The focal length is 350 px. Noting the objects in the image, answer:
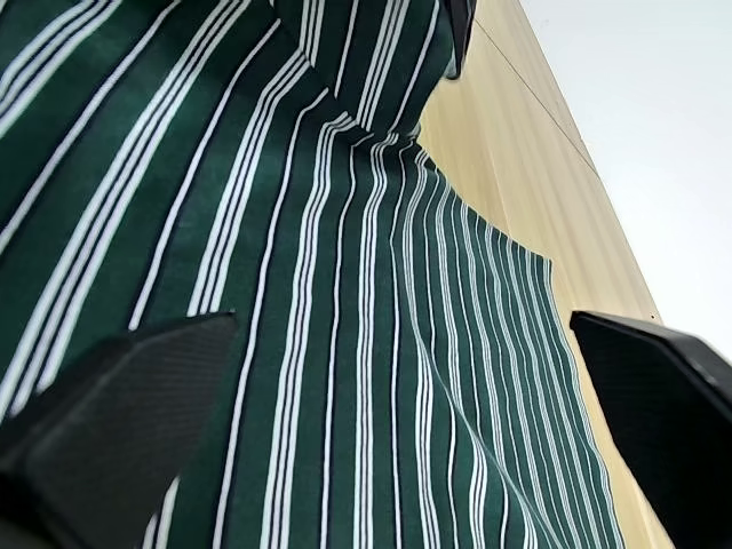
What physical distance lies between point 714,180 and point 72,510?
897mm

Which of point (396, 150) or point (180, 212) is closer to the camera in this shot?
point (180, 212)

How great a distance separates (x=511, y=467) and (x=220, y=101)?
10.66 inches

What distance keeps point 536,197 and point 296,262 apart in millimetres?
394

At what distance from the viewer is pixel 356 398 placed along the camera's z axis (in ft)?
0.53

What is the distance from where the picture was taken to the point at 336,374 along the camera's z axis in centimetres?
16.0

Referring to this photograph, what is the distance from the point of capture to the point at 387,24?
7.44 inches

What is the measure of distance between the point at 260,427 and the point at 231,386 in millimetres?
19

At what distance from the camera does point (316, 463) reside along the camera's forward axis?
0.14 metres

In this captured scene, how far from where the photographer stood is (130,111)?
0.14 metres

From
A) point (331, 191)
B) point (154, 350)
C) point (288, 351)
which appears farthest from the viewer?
point (331, 191)

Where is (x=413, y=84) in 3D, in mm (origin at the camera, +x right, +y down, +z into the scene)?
(26, -127, 211)

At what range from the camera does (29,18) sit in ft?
0.41

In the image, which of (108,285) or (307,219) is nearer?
(108,285)

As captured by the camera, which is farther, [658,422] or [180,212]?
[180,212]

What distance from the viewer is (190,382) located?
0.07 metres

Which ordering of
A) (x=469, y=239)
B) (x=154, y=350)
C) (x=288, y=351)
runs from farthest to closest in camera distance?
1. (x=469, y=239)
2. (x=288, y=351)
3. (x=154, y=350)

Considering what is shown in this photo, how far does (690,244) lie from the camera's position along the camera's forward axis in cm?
62.6

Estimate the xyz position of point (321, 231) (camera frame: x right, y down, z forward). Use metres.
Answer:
(-0.026, -0.033, 0.188)

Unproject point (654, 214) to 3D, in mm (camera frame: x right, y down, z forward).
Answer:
(552, -153, 674)

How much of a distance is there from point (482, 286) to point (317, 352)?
7.24 inches

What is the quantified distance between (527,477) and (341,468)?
15.8 centimetres

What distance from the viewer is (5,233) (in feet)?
0.33
